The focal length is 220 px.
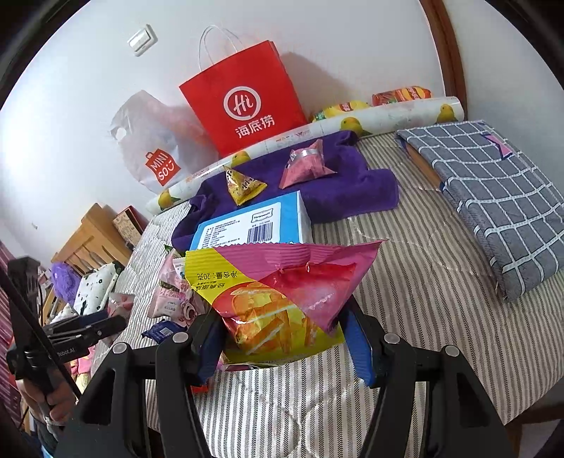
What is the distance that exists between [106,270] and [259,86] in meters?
1.229

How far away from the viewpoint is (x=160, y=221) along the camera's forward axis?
53.3 centimetres

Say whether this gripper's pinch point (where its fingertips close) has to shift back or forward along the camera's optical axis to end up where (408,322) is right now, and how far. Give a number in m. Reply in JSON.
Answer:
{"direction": "forward", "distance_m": 0.038}

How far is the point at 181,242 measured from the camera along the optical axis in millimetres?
336

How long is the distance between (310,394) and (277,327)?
12.8 cm

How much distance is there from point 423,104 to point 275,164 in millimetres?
368

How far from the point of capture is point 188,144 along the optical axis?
46.9 centimetres

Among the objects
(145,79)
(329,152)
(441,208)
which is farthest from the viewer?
(145,79)

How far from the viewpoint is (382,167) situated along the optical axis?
330mm

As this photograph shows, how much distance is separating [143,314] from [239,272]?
1.075ft

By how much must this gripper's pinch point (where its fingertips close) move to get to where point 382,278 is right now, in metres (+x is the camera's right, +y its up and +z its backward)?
(0.099, -0.003, -0.078)

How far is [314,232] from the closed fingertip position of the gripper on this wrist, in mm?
169

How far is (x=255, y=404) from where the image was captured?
0.164 metres

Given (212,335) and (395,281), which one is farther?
(395,281)

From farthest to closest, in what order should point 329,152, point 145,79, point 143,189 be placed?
point 143,189, point 145,79, point 329,152

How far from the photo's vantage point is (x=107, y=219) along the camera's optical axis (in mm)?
772

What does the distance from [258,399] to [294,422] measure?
44mm

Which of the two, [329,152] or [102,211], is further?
[102,211]

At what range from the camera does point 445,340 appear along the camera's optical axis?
0.140 m

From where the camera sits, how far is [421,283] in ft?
0.604

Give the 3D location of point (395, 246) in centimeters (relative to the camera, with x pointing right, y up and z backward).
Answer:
(12.4, -0.8, -22.6)

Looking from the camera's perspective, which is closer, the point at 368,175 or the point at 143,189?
the point at 368,175

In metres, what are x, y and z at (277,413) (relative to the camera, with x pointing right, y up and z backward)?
(-0.008, -0.159, -0.152)

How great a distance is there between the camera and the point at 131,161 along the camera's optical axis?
0.465m

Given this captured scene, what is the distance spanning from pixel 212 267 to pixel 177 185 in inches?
19.67

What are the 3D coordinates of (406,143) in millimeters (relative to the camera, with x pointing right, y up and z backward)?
(212, 169, -314)

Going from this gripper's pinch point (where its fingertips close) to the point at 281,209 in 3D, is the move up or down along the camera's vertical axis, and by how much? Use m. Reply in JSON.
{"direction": "up", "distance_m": 0.071}
